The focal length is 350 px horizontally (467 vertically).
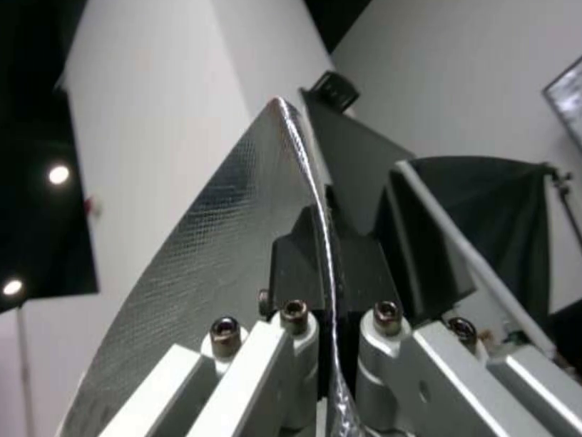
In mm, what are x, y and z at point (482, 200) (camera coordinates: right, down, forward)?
(685, -48, 1233)

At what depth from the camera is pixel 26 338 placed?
1.188 meters

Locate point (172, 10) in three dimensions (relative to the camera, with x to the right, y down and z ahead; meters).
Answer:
(-0.506, -0.667, 1.467)

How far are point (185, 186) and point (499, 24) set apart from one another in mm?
2366

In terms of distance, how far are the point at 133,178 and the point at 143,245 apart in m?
0.258

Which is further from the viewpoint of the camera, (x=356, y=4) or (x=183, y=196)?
(x=356, y=4)

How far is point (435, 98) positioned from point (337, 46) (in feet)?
3.418

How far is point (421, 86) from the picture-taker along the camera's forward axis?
2.773 meters

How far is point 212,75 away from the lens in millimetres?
1307

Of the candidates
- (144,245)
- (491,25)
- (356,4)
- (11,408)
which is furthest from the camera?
(356,4)

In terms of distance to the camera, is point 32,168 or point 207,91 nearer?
point 207,91

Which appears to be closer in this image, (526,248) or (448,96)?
(526,248)

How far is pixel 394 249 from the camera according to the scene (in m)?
1.085

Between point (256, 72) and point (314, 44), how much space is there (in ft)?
2.636

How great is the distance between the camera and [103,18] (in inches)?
73.61

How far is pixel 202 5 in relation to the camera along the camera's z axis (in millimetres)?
1353

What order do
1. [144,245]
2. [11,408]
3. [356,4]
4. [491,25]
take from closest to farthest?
[11,408], [144,245], [491,25], [356,4]

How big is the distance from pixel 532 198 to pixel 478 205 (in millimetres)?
183

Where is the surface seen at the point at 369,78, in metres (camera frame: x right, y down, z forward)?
(0.699, -0.934, 3.073)

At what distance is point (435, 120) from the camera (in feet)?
8.867

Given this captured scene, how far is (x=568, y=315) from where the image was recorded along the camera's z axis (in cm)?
218.1

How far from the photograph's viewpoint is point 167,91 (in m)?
1.470

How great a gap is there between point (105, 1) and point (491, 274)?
6.863ft
